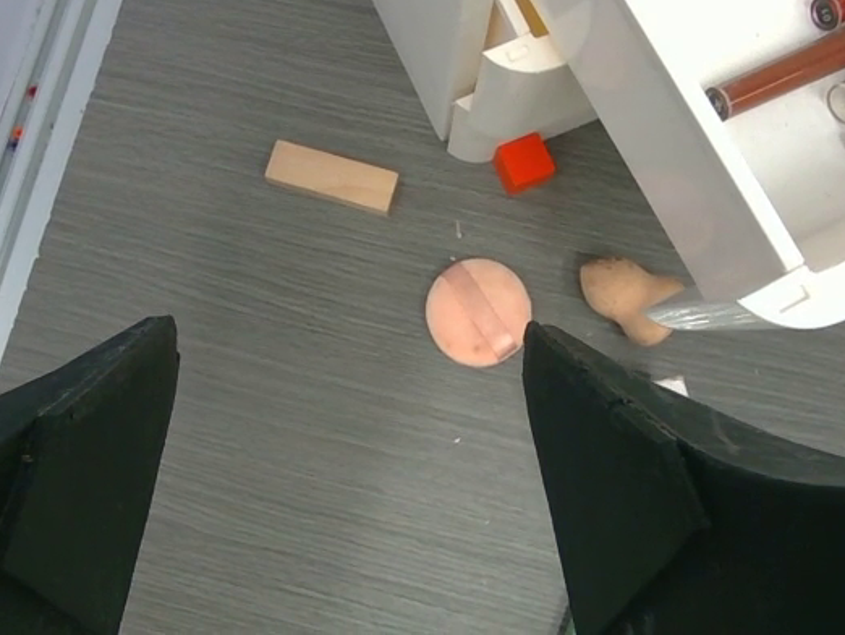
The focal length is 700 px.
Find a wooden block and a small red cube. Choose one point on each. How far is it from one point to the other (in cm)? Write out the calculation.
Wooden block: pixel (331, 175), depth ≈ 40.7 cm
Small red cube: pixel (523, 161), depth ≈ 39.0 cm
Gap across the image ≈ 10.8 cm
Depth gap = 40.7 - 39.0 = 1.7 cm
Straight-line distance = √(gap across the image² + depth gap²) = √(10.8² + 1.7²) = 10.9 cm
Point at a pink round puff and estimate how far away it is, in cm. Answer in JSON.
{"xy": [478, 313], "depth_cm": 38.8}
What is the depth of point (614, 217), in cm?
40.5
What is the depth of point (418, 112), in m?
0.425
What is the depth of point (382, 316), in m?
0.403
